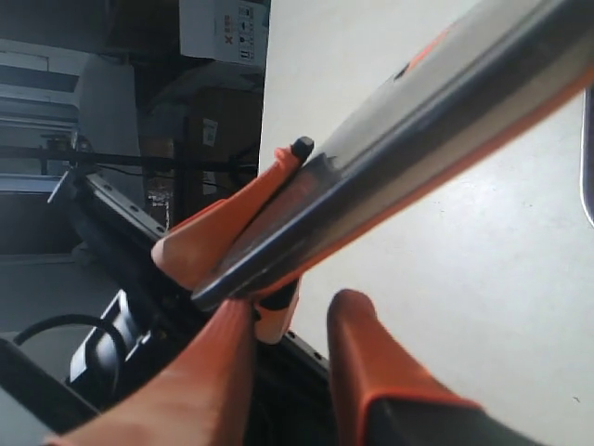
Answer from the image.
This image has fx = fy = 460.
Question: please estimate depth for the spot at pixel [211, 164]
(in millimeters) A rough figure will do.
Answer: 1687 millimeters

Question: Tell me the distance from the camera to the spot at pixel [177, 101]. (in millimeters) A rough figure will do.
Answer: 2151 millimeters

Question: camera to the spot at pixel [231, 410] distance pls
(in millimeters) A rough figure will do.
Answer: 85 millimeters

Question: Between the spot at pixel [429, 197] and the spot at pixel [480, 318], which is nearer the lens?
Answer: the spot at pixel [480, 318]

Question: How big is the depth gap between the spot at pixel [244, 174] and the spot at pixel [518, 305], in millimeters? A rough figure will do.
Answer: 1360 millimeters

